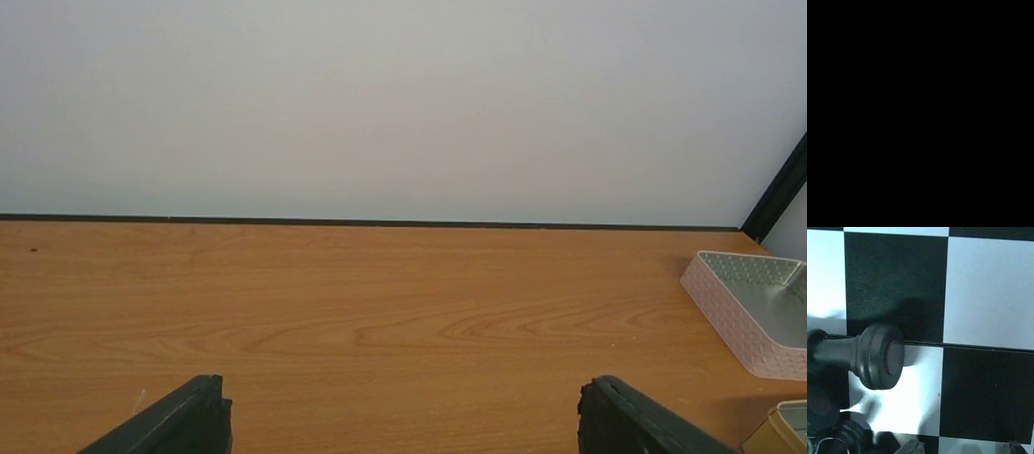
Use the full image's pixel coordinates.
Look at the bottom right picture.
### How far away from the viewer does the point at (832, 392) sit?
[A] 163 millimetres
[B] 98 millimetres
B

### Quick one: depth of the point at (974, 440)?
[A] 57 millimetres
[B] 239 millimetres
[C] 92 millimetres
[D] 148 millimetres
C

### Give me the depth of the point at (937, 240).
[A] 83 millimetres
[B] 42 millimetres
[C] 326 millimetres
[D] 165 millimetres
A

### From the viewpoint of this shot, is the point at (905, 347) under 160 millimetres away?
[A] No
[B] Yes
B

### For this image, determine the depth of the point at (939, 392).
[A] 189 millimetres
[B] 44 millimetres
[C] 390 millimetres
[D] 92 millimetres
D

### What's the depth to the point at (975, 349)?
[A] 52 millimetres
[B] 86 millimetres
B

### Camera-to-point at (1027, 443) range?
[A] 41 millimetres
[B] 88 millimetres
B

